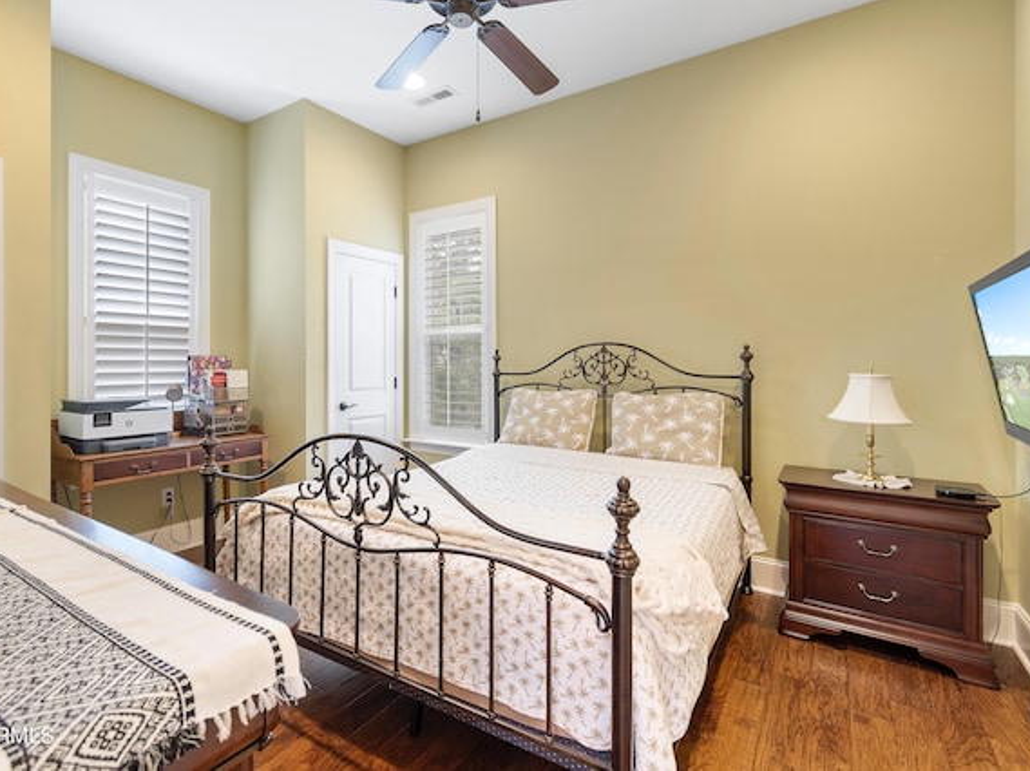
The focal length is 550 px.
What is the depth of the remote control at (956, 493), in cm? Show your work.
Edge pixels: (936, 490), (977, 495)
Real size across the line of sight ~ 17.2 cm
Size in pixels = sqrt((977 - 936)**2 + (495 - 490)**2) = 41 px
Distance = focal length * real size / size in pixels = 550 * 17.2 / 41 = 230.7 cm
